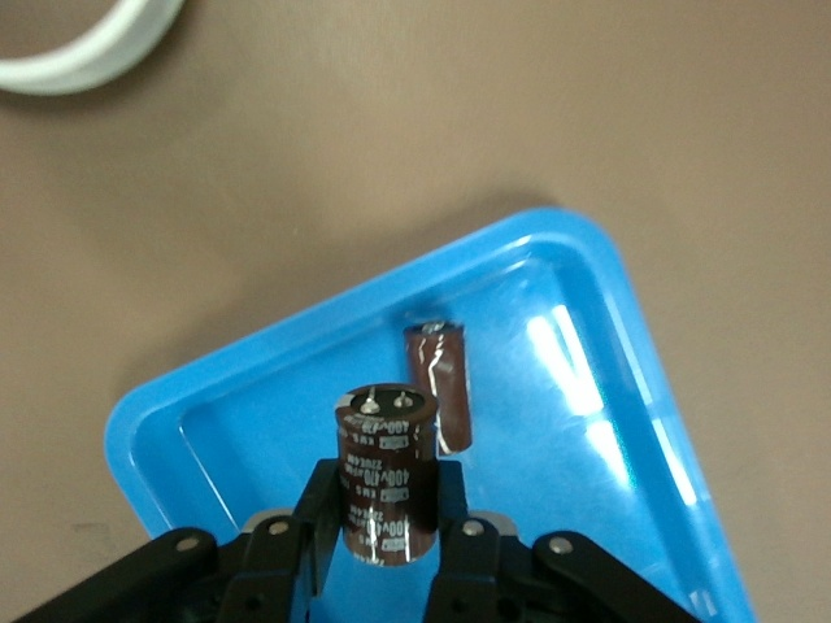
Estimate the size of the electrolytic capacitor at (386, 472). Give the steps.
Physical size ≈ 5.2 cm
Edges: (385, 383), (389, 565)
Apparent size = sqrt((389 - 385)^2 + (565 - 383)^2) = 182 px
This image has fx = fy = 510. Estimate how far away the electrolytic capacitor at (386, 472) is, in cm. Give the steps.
Distance = focal length * physical size / apparent size = 510 * 5.2 / 182 = 14.6 cm
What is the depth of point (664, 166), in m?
0.242
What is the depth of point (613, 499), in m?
0.276
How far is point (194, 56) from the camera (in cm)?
23.5
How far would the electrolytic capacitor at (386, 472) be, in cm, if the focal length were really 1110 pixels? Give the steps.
Distance = focal length * physical size / apparent size = 1110 * 5.2 / 182 = 31.7 cm
